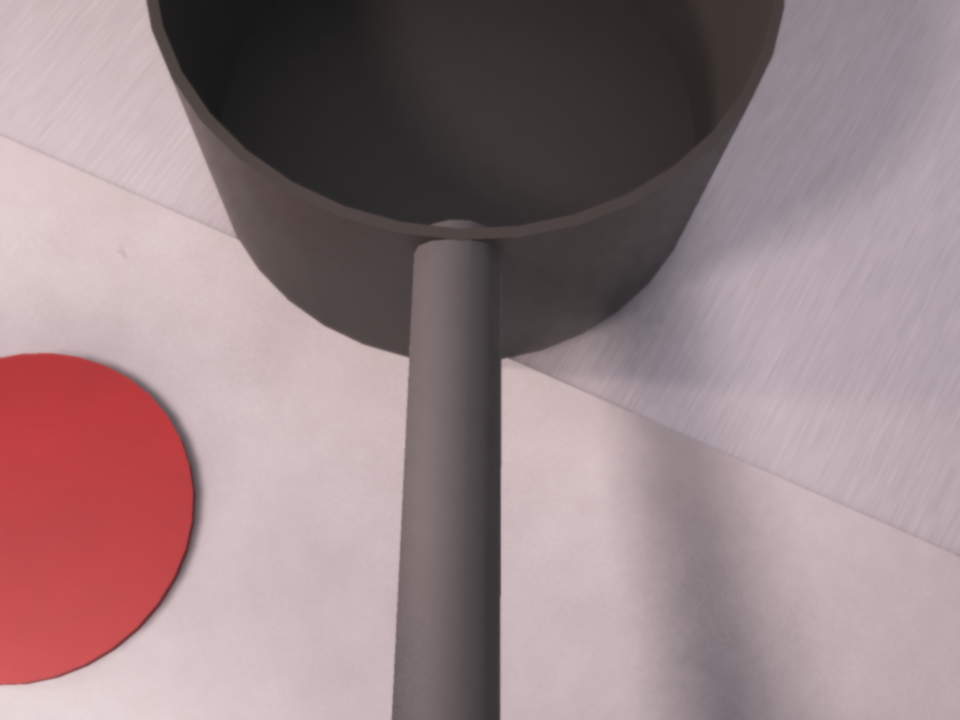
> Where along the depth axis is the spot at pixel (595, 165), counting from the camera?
15.9 inches
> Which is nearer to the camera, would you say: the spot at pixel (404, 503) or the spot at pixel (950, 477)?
the spot at pixel (404, 503)
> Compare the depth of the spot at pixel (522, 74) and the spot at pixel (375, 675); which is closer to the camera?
the spot at pixel (375, 675)
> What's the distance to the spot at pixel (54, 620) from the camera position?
13.7 inches
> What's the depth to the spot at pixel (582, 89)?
16.3 inches
